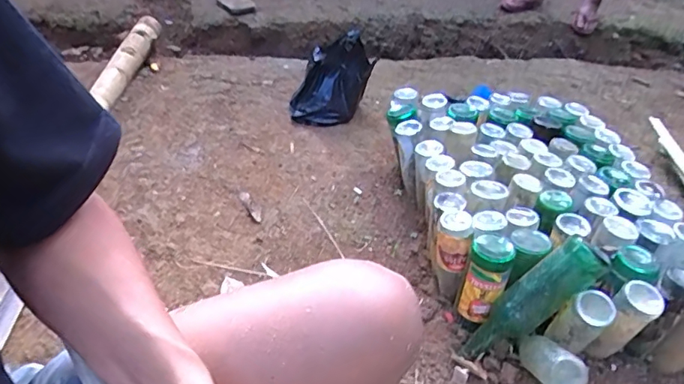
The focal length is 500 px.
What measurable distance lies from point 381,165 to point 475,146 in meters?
0.357

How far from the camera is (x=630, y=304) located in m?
0.759

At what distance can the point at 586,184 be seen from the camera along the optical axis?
977 millimetres

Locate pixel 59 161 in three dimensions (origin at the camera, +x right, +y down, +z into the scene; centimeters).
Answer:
(-17.3, -1.9, 30.7)

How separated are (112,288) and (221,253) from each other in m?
0.750

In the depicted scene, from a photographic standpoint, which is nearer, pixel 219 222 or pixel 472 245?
pixel 472 245

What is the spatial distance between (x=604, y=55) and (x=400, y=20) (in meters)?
0.986

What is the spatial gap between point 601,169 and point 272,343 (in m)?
0.877

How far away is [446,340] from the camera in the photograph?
0.872 metres

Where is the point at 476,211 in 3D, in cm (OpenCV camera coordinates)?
(24.6, 3.6, 91.7)

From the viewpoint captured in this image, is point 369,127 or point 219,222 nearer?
point 219,222

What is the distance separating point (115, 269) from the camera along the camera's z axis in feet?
1.095

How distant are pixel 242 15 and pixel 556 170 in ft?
6.300

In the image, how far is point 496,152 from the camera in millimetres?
1042

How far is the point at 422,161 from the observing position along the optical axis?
1.062 meters

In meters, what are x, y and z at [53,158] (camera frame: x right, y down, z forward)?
(-0.175, -0.020, 0.304)

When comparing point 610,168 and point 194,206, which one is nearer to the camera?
point 610,168

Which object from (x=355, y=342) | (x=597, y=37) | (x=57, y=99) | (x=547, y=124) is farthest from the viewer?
(x=597, y=37)

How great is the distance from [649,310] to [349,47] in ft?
3.529

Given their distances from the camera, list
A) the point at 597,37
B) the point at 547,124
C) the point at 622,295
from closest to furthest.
the point at 622,295 → the point at 547,124 → the point at 597,37

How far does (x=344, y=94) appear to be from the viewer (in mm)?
1570

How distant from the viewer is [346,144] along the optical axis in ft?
4.676

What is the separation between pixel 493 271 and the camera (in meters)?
0.805
